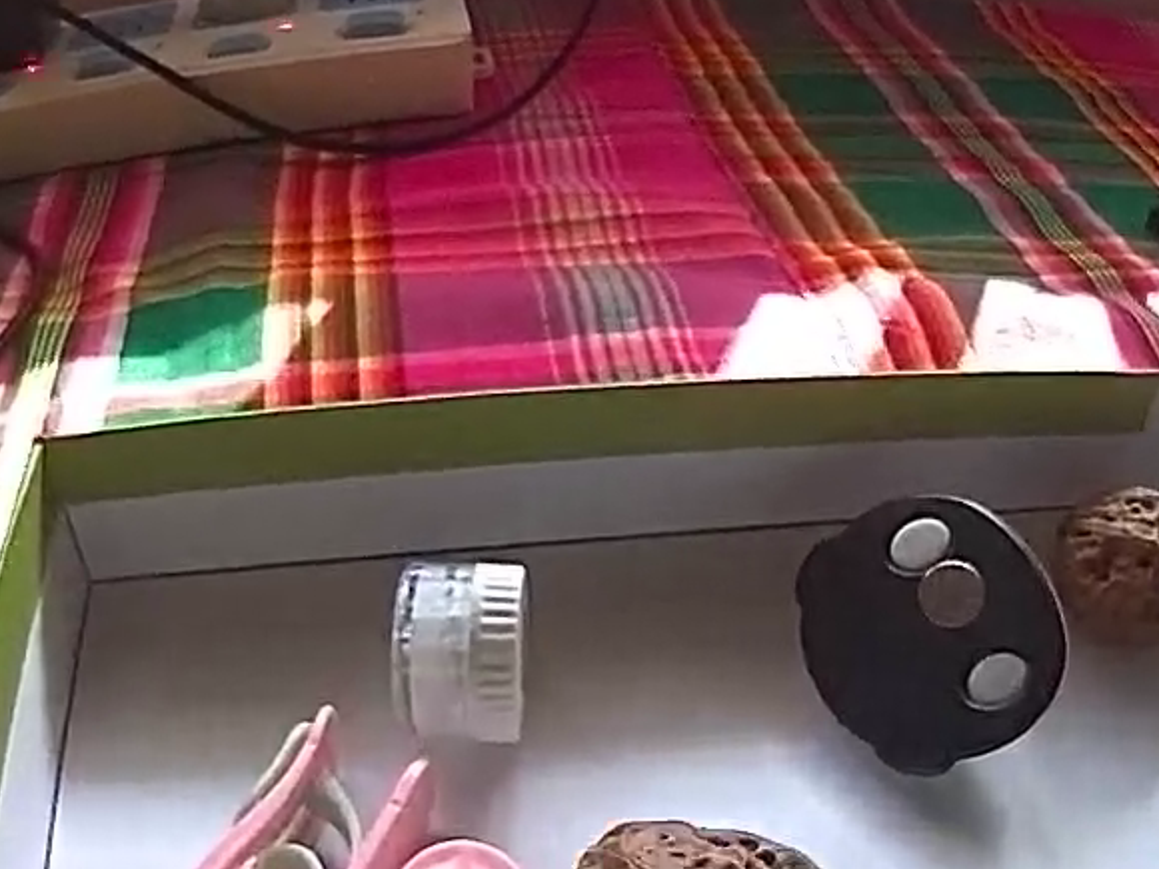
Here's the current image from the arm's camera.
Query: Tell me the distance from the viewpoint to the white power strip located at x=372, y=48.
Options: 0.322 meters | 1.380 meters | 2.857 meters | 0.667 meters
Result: 0.322 meters
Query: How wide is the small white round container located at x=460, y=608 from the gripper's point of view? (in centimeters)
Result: 1.9 centimeters
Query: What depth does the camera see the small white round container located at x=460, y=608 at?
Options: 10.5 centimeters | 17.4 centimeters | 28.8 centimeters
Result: 17.4 centimeters
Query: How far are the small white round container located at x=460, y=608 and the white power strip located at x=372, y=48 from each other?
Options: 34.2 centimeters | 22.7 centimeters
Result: 22.7 centimeters
